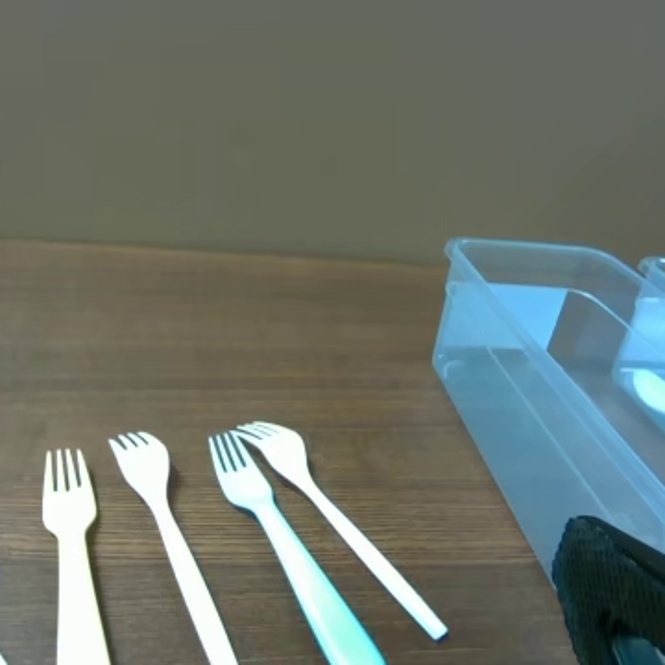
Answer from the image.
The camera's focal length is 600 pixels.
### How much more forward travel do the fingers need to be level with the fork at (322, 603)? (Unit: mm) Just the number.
121

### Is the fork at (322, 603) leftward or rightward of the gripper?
right

